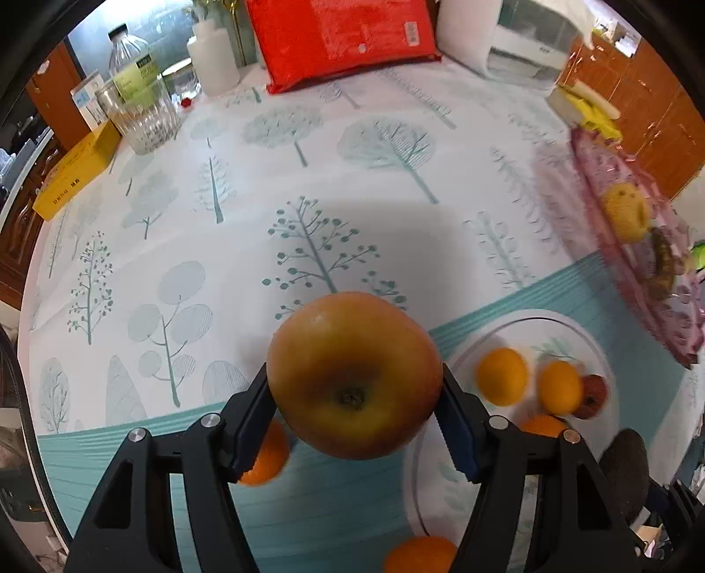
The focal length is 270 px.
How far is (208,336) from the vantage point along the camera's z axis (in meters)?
0.159

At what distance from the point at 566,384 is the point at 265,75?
50.2 cm

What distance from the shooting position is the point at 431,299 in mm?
169

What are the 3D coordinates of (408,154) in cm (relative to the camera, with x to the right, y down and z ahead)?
(5.2, -12.9, 21.6)

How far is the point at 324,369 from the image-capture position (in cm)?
7.7

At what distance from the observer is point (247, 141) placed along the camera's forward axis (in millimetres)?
226

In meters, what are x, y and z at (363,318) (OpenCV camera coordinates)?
(0.004, 0.006, 0.081)

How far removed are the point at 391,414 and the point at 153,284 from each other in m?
0.198

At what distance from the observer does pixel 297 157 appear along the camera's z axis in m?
0.214

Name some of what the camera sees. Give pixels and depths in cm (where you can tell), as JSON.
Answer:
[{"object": "yellow box", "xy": [74, 172]}, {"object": "red bag", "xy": [339, 39]}, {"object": "red-yellow apple", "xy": [352, 375], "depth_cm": 7.8}, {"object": "glass", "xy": [141, 115]}]

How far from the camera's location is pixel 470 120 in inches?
9.60

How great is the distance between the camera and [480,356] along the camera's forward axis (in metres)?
0.156

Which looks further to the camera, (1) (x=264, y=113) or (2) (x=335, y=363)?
(1) (x=264, y=113)

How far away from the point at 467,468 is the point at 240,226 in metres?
0.201

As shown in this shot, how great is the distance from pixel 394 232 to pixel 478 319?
83 mm

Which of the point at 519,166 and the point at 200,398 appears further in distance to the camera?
the point at 519,166

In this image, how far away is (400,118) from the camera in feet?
0.779

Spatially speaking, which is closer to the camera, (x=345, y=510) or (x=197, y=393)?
(x=345, y=510)
